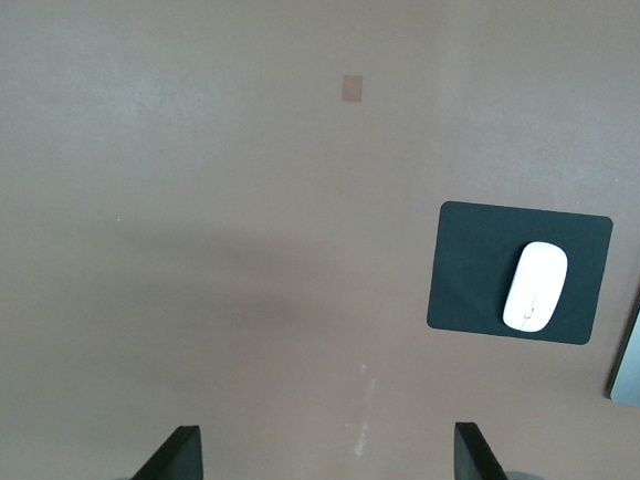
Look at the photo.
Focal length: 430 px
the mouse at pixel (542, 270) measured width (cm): 5.7
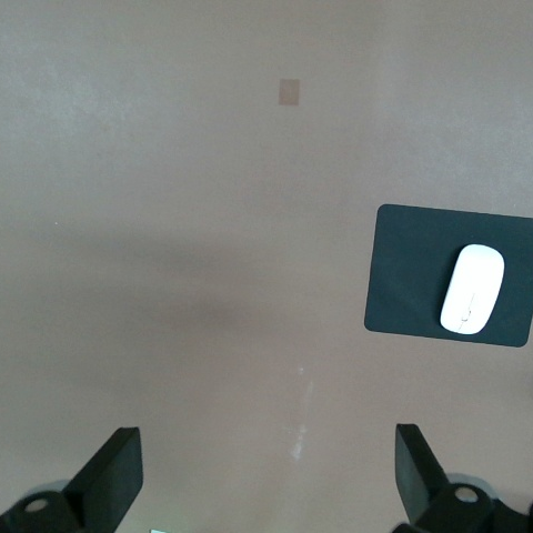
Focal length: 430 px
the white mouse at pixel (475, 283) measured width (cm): 5.7
